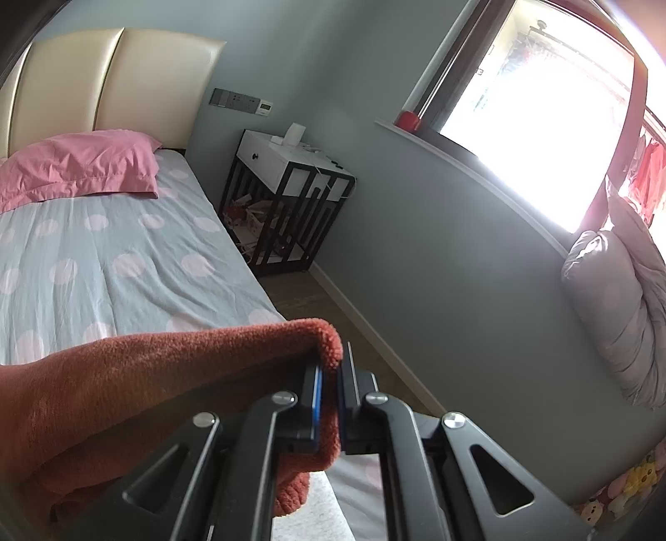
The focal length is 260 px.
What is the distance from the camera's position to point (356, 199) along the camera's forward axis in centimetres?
125.8

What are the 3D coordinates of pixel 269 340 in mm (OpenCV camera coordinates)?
(-27, 27, 110)

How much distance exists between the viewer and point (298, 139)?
3.881ft

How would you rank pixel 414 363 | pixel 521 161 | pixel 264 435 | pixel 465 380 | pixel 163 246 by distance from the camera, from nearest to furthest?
pixel 264 435 → pixel 163 246 → pixel 521 161 → pixel 465 380 → pixel 414 363

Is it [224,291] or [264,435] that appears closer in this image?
[264,435]

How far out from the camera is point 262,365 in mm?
112

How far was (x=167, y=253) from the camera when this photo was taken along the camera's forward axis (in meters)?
0.465

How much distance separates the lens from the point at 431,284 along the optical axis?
108.8cm

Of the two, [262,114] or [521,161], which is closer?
[521,161]

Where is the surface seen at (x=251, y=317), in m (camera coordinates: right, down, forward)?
(-0.150, 0.070, 0.461)

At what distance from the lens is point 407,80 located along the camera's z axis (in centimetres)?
93.4

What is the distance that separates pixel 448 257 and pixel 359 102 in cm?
91.8

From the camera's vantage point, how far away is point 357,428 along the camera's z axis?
0.227ft

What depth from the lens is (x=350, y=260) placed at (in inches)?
53.16

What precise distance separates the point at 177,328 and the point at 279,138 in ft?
3.509

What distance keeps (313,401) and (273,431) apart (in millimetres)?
19

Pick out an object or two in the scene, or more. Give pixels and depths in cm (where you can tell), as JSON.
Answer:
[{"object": "red cup", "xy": [407, 121], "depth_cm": 100.9}, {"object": "grey duvet", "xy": [615, 312]}, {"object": "cream padded headboard", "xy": [112, 83]}, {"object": "pink pillow", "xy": [79, 167]}]

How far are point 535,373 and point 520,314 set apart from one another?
11.66 inches
